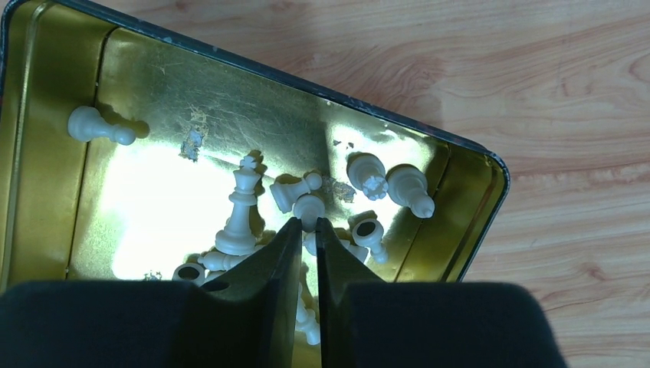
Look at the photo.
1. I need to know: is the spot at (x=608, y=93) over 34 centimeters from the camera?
nope
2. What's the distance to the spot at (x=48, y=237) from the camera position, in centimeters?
14.9 centimeters
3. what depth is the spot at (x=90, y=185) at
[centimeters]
16.1 centimeters
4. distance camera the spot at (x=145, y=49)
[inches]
5.7 inches
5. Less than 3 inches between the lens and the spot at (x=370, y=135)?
nope
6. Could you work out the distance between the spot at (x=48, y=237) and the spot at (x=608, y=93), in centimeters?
27.7 centimeters
